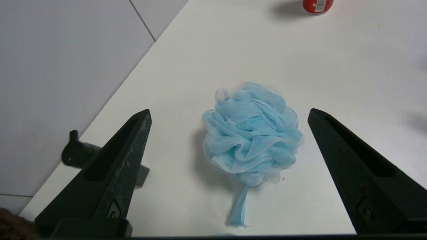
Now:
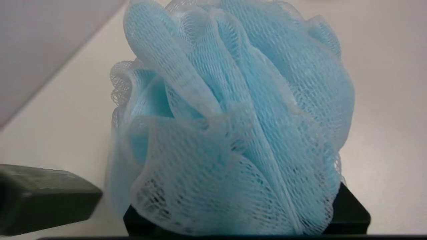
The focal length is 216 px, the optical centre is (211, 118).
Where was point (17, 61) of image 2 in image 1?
[93, 91]
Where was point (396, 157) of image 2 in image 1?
[358, 126]
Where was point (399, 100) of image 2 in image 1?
[357, 86]
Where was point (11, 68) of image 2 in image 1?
[90, 96]
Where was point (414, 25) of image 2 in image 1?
[364, 32]
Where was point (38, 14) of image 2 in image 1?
[106, 60]
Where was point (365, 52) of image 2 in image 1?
[329, 55]
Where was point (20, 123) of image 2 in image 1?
[94, 132]
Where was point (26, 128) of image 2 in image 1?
[98, 135]
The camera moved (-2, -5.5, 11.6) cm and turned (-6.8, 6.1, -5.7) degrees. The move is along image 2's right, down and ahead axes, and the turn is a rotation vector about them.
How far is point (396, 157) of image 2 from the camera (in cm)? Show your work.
Same point in image 1: (358, 126)
Lens distortion: small
Corrected for the turn = (358, 126) rotated by (6.8, -6.1, 5.7) degrees = (326, 113)
Parallax in x = 326 - 396 = -70 px
Pixels from centre = 326 - 211 = 115 px
Depth = (focal length * move right - pixels from centre * move ahead) / parallax = (216 * (-2) - 115 * 11.6) / (-70) = (-432 - 1334) / (-70) = -1766 / (-70) = 25.2 cm
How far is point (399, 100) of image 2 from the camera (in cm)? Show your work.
Same point in image 1: (357, 86)
Lens distortion: small
Corrected for the turn = (357, 86) rotated by (6.8, -6.1, 5.7) degrees = (332, 75)
Parallax in x = 332 - 399 = -67 px
Pixels from centre = 332 - 211 = 121 px
Depth = (focal length * move right - pixels from centre * move ahead) / parallax = (216 * (-2) - 121 * 11.6) / (-67) = (-432 - 1403.6) / (-67) = -1835.6 / (-67) = 27.4 cm
